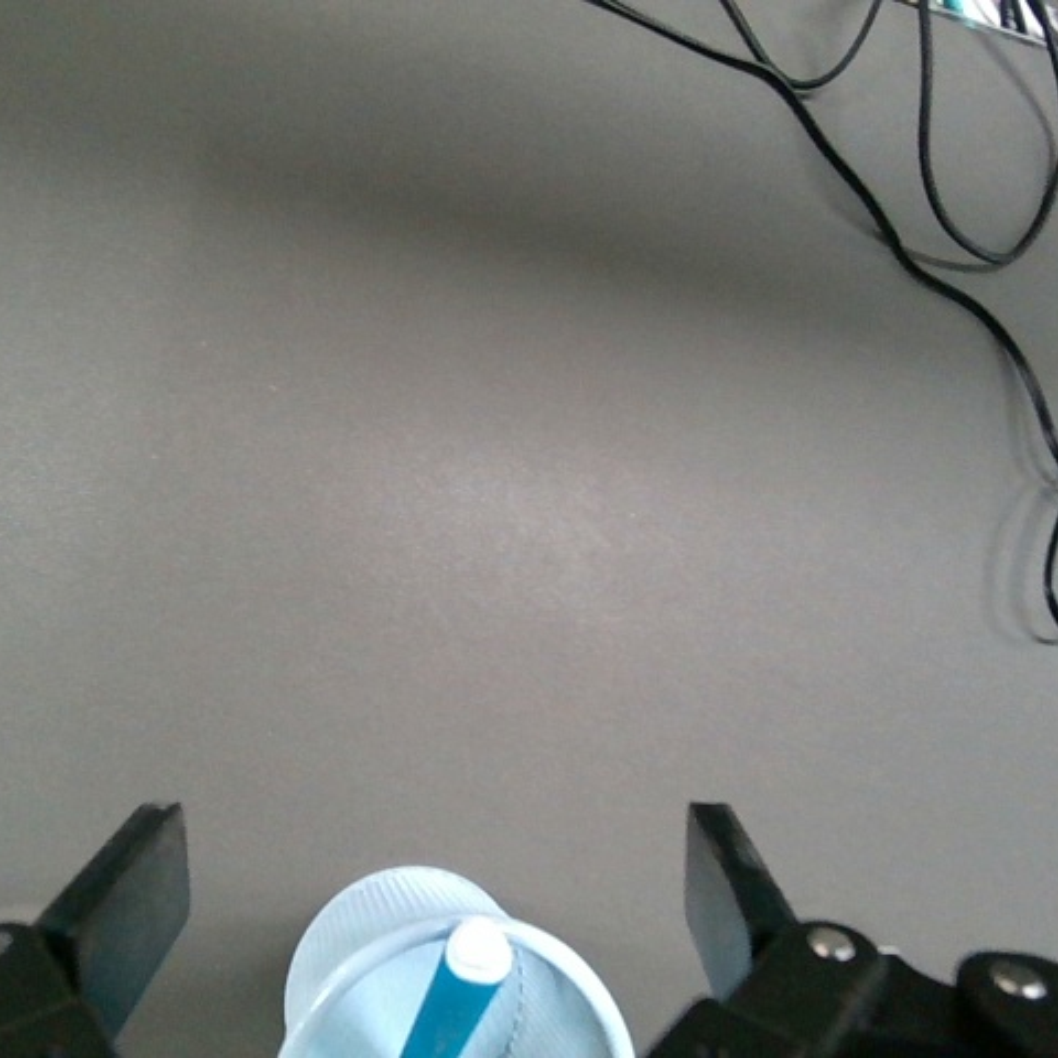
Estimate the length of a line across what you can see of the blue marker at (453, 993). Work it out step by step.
True span ≈ 1.5 cm
Endpoints: (431, 984), (488, 1008)
Apparent span = √((488 - 431)² + (1008 - 984)²) = 62 px
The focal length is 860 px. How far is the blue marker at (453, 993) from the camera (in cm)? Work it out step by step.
Depth = focal length × true span / apparent span = 860 × 1.5 / 62 = 20.8 cm
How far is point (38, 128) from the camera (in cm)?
32.3
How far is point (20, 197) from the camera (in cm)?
31.6
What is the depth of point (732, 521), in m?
0.35
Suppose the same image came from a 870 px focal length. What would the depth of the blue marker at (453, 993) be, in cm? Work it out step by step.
Depth = focal length × true span / apparent span = 870 × 1.5 / 62 = 21.0 cm
